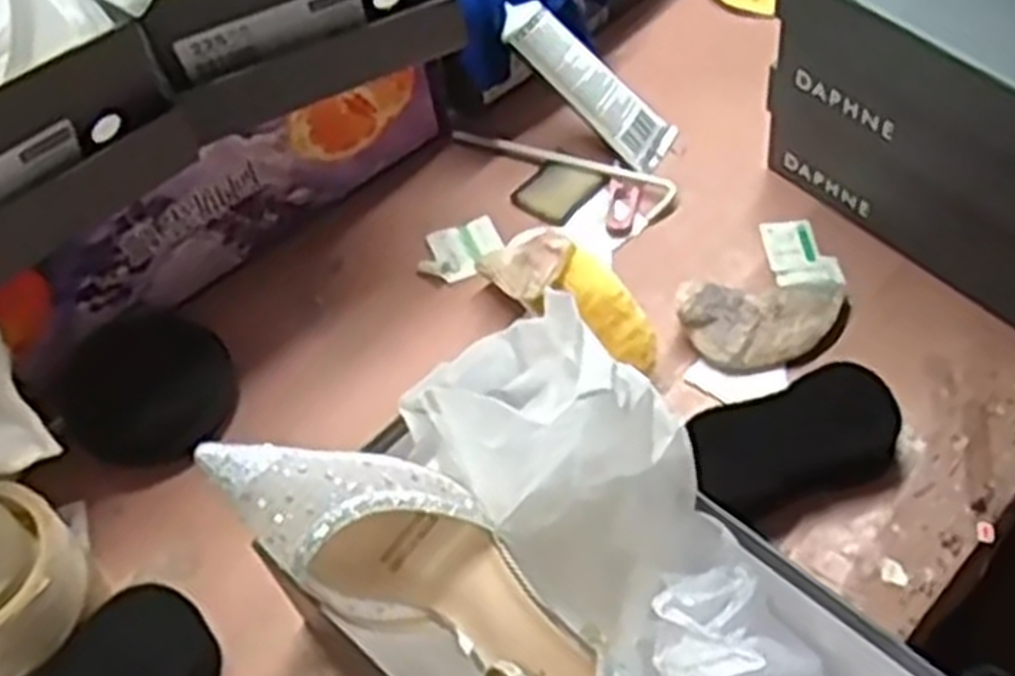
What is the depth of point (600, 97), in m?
0.774
